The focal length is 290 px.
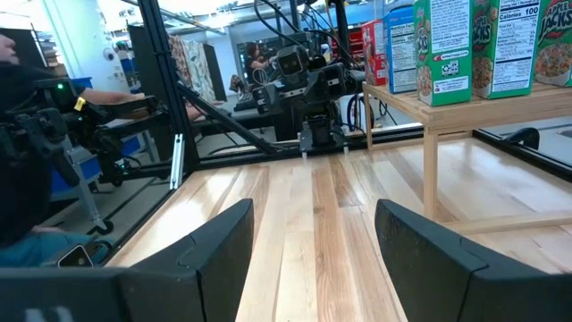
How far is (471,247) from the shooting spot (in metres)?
0.07

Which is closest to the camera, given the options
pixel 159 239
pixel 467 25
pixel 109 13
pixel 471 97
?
pixel 467 25

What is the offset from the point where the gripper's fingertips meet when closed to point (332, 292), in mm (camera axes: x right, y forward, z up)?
(37, 216, -127)

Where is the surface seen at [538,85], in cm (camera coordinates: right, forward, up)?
(30.5, 34.9, 9.5)

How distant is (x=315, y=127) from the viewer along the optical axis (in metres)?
0.76

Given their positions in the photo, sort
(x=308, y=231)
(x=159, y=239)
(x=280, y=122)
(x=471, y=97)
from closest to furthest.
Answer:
(x=471, y=97), (x=308, y=231), (x=159, y=239), (x=280, y=122)

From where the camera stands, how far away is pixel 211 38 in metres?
4.60

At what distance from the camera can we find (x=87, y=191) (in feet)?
7.89

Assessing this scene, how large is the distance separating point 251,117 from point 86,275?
116.9 cm

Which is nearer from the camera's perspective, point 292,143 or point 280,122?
point 292,143

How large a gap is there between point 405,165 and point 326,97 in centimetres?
22.7

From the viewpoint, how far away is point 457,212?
0.43 metres

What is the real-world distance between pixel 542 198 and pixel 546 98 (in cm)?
19.7

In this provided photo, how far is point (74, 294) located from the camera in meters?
0.04

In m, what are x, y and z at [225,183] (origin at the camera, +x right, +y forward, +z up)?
(-0.152, 0.682, -0.049)

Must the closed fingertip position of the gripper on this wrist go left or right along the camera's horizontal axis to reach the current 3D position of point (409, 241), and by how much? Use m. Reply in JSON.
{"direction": "right", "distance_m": 0.023}

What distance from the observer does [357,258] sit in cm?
37.1

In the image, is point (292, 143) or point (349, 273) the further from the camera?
point (292, 143)

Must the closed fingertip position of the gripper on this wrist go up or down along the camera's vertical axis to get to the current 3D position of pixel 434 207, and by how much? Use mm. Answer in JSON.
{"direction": "down", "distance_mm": 39}

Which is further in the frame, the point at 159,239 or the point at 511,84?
the point at 159,239

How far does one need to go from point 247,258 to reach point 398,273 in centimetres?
4.8

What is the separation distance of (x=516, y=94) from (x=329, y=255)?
0.956ft

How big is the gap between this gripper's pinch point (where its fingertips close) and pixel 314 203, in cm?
42.1

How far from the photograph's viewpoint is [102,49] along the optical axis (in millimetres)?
3578

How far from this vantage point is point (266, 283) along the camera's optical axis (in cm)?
35.4

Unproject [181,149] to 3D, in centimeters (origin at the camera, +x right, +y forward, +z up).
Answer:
(-28.4, 75.5, 3.5)

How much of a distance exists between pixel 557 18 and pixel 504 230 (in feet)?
0.84
